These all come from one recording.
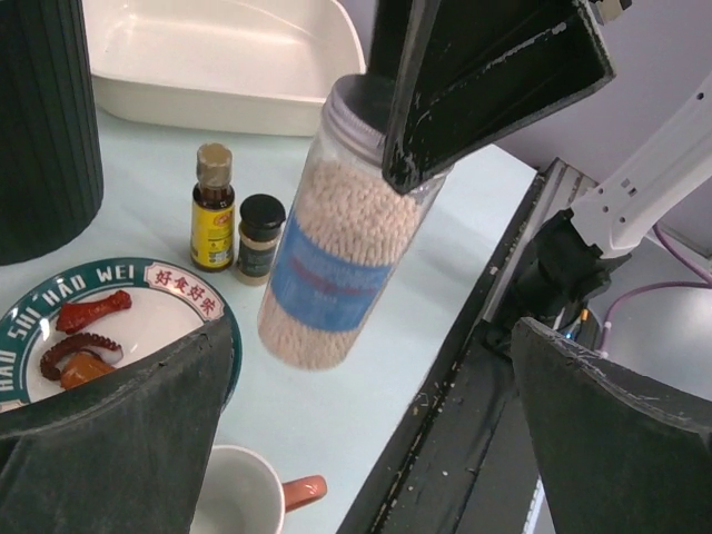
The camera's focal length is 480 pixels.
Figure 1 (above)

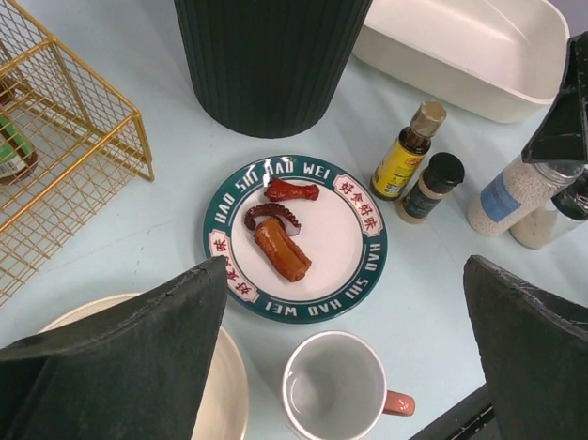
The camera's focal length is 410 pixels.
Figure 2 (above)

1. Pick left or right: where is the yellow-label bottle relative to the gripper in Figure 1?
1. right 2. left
2. left
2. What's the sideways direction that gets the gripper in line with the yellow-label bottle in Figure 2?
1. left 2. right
2. right
